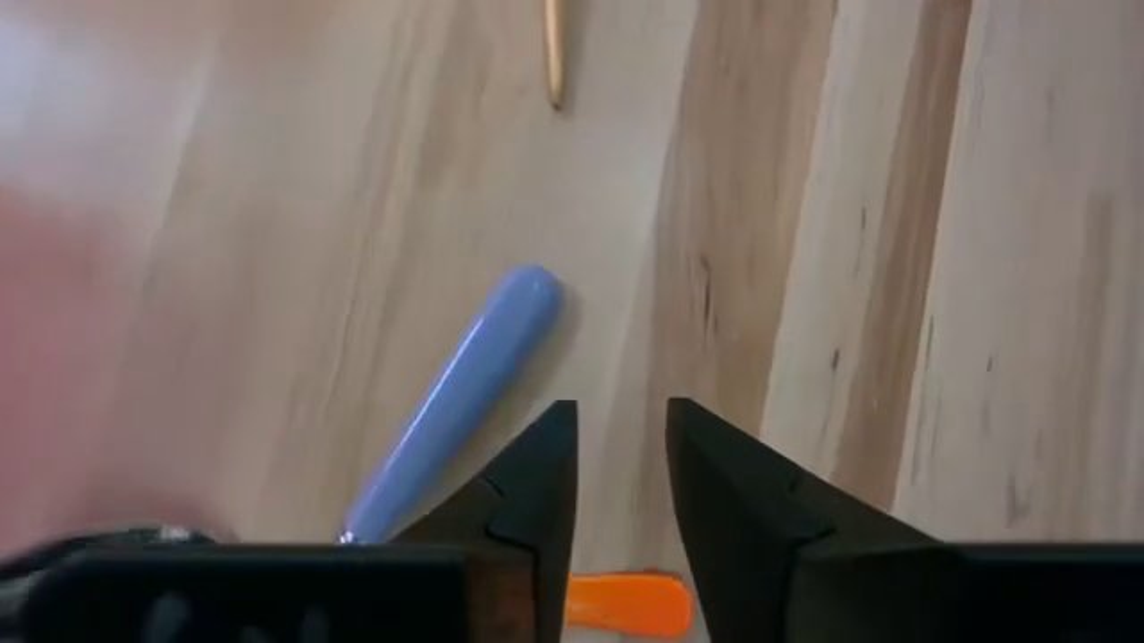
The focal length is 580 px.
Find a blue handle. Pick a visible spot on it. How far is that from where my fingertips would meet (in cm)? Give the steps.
Where the fingertips would meet: pixel (629, 428), depth ≈ 11.0 cm
Blue handle: pixel (462, 397), depth ≈ 15.6 cm
Forward = object depth − fingertip depth = 15.6 − 11.0 = 4.6 cm
Right of the fingertips ≈ -4.1 cm
Down from the fingertips ≈ 0.0 cm
Total distance = √(forward² + right² + down²) = √(4.6² + (-4.1)² + 0.0²) = 6.2 cm
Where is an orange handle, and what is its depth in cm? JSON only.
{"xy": [630, 604], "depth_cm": 15.1}
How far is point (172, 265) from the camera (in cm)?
15.7
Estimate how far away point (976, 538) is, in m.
0.167
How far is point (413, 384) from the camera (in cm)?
15.9
